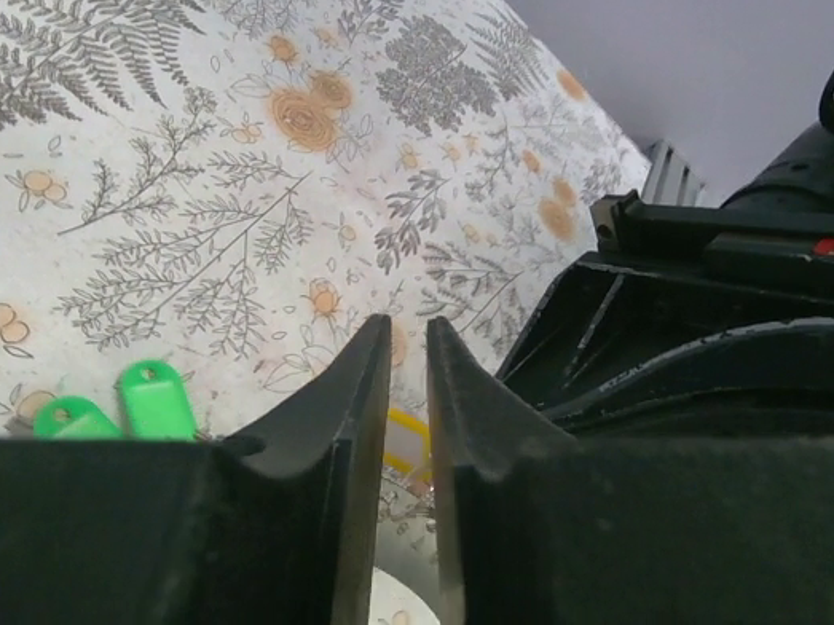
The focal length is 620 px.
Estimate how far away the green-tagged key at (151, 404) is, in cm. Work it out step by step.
Actual size: about 2.1 cm
Endpoints: (127, 412), (185, 395)
Size in the image = sqrt((185 - 127)^2 + (412 - 395)^2) = 60 px
Depth = focal length * actual size / size in the image = 620 * 2.1 / 60 = 21.7 cm
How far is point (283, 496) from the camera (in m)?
0.044
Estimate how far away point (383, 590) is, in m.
0.252
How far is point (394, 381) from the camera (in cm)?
30.9
